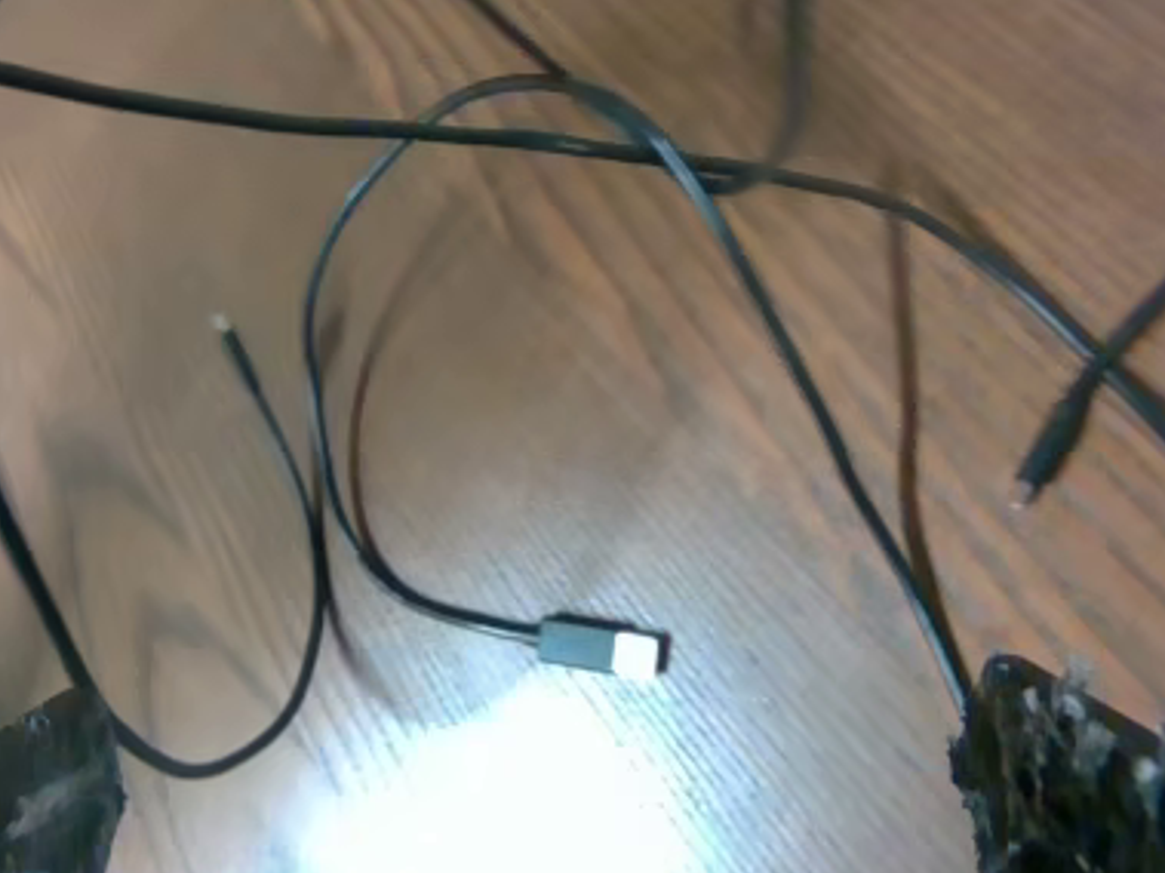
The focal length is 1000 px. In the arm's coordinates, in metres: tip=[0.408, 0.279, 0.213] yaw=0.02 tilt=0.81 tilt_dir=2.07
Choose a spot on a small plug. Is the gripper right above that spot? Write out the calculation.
Small plug: at (582, 643)
Going straight down, the gripper lands at: (844, 718)
Gap right in the picture ≈ -0.080 m
Gap up in the picture ≈ 0.023 m
Picture right, in the arm's axes = (cos(yaw), sin(yaw)) = (cos(0.02), sin(0.02)) = (1.000, 0.020)
Picture up, in the arm's axes = (-sin(yaw), cos(yaw)) = (-0.020, 1.000)
Move = gap right × picture right + gap up × picture up = -0.080 × (1.000, 0.020) + 0.023 × (-0.020, 1.000) = (-0.080, 0.021) m
Goal = tip + move = (0.408, 0.279) + (-0.080, 0.021) = (0.328, 0.300) m
Distance to move = √((-0.080)² + 0.021²) = 0.083 m
Lined up (within 0.02 m)? 0.083 ≥ 0.02, so no
